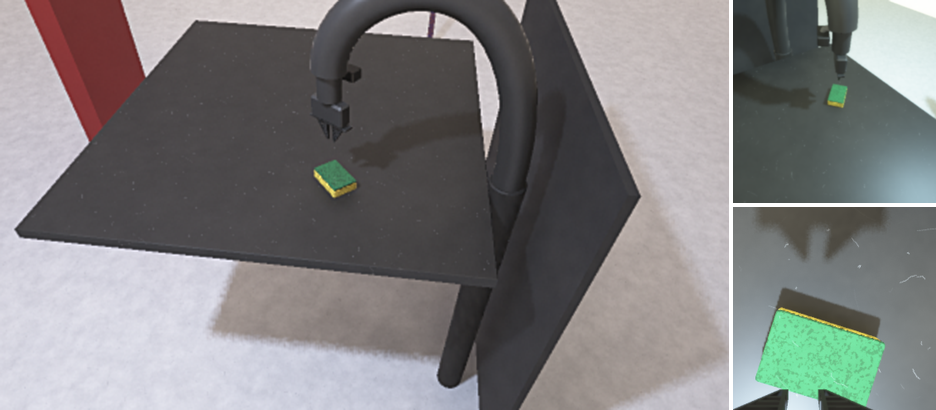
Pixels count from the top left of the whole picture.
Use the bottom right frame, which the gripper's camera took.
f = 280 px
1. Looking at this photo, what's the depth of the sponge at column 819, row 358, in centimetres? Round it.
Seen from the camera, the sponge at column 819, row 358 lies at a depth of 22 cm.
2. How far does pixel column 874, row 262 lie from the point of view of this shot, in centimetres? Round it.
From where the picture was taken, pixel column 874, row 262 is about 25 cm away.
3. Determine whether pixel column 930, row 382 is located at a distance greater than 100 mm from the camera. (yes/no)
yes
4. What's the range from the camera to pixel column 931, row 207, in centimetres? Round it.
The camera sees pixel column 931, row 207 at a depth of 25 cm.
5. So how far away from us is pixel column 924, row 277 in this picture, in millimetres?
The range from the camera to pixel column 924, row 277 is 256 mm.
